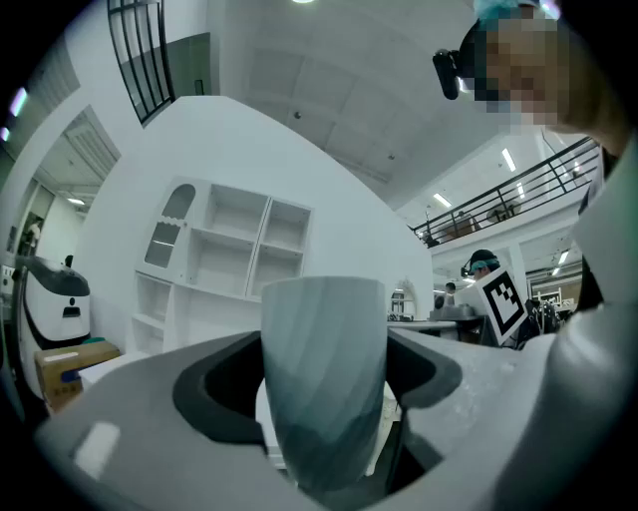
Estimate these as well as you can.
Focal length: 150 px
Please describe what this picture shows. A fisheye view from a gripper shows its dark jaws around a ribbed cup, with a person wearing head-mounted equipment at the upper right and a bright room with white shelving and railed upper levels behind.
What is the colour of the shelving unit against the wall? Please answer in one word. White
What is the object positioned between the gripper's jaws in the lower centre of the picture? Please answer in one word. Cup
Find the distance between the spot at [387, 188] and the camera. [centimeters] 429.6 centimeters
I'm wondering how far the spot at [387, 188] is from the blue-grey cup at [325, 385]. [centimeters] 522.3 centimeters
